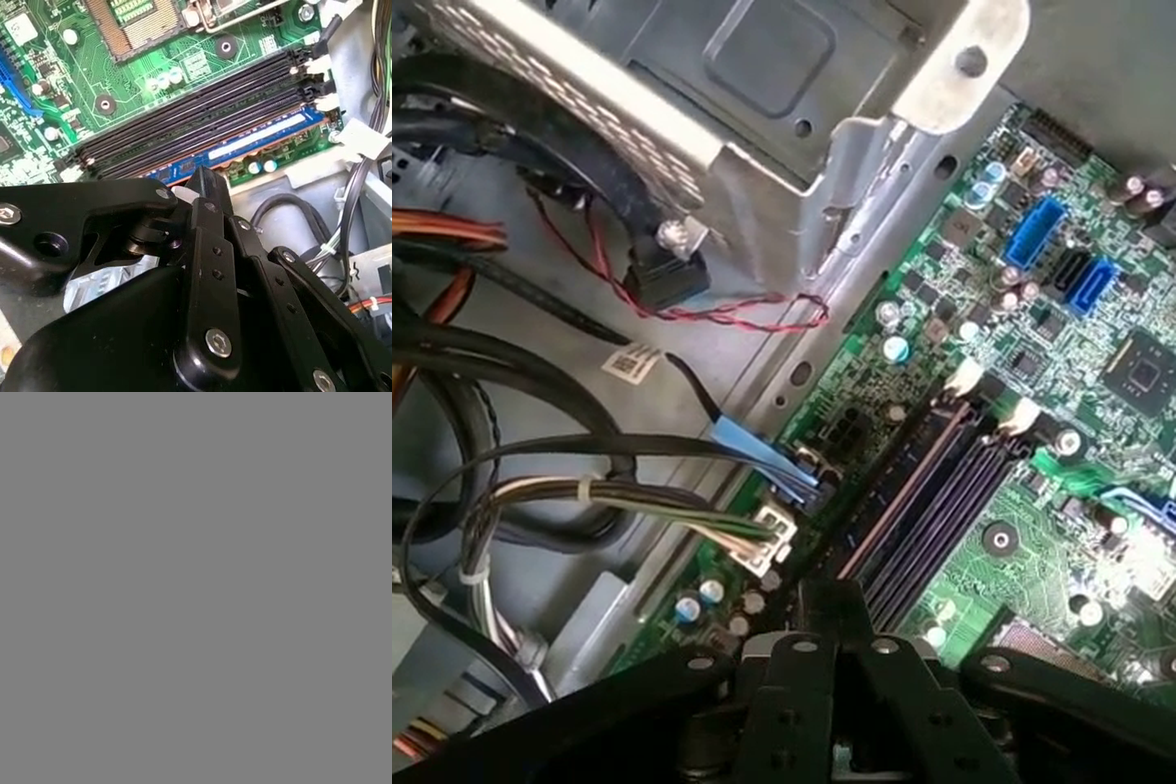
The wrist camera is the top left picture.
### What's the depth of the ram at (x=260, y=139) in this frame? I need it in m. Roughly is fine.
0.17 meters

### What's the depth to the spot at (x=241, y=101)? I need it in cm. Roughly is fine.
19 centimeters

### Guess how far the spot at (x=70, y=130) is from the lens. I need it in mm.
193 millimeters

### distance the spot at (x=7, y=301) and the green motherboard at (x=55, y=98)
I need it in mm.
147 millimeters

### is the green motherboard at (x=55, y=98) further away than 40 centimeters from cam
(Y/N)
N

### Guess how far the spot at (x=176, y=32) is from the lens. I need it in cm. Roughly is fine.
17 centimeters

